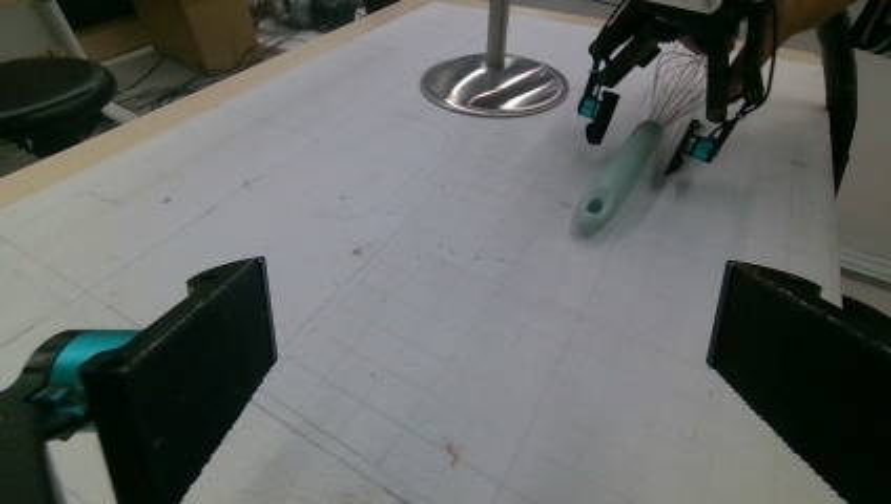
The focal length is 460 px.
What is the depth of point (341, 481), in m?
0.186
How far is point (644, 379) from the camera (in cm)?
22.1
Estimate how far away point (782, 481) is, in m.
0.186
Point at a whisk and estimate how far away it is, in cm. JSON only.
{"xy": [679, 80], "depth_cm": 47.7}
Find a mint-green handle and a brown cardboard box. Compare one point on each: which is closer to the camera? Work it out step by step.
Mint-green handle: pixel (608, 192), depth ~ 29.8 cm
Brown cardboard box: pixel (202, 34), depth ~ 183.8 cm
Comparison: 29.8 < 183.8
Closer: mint-green handle
